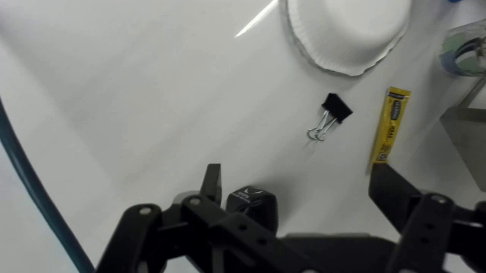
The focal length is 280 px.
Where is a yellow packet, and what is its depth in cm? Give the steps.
Pixel: (391, 124)
Edges: (377, 125), (397, 132)
Apparent span = sqrt((397 - 377)**2 + (132 - 125)**2) = 21 px
Real span ~ 2.8 cm
Depth = focal length * real span / apparent span = 280 * 2.8 / 21 = 37.3 cm
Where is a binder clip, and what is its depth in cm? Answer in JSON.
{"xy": [336, 108], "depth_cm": 32.0}
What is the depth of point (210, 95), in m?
0.28
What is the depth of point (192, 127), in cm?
27.9
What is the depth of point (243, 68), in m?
0.28
